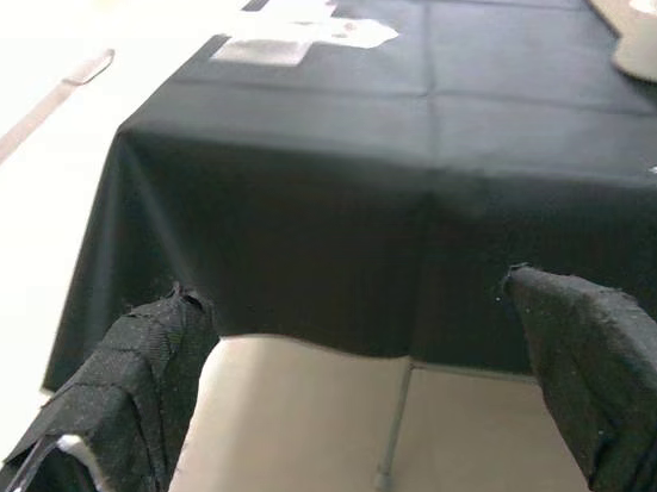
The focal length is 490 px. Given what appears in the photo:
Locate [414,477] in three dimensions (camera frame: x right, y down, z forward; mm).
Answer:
(156, 421, 862)

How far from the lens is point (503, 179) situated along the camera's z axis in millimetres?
254

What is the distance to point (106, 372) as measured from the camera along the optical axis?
6.7 cm

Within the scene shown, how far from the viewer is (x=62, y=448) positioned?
0.186ft

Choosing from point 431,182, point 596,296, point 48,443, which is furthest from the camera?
point 431,182

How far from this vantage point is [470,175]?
25.9cm

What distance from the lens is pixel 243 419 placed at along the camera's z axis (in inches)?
37.61

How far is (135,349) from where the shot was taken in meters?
0.072

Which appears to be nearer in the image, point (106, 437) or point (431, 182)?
point (106, 437)

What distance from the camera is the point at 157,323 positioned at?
0.080 metres

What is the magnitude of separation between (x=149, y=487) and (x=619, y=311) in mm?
77

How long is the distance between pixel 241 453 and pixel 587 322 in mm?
931

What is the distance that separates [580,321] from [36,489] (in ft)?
0.260

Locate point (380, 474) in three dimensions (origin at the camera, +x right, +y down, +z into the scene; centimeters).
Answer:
(9.5, 41.3, 85.7)

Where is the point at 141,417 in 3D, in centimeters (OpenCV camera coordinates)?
(-2.7, 2.4, 6.8)

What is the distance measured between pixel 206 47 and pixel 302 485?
0.750 meters

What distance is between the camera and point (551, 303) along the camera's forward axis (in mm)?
86

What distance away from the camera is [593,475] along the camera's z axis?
0.239 ft

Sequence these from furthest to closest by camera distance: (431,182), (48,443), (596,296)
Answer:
(431,182) → (596,296) → (48,443)

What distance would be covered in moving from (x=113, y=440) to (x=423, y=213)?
22.4 cm

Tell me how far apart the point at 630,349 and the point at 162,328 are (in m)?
0.071
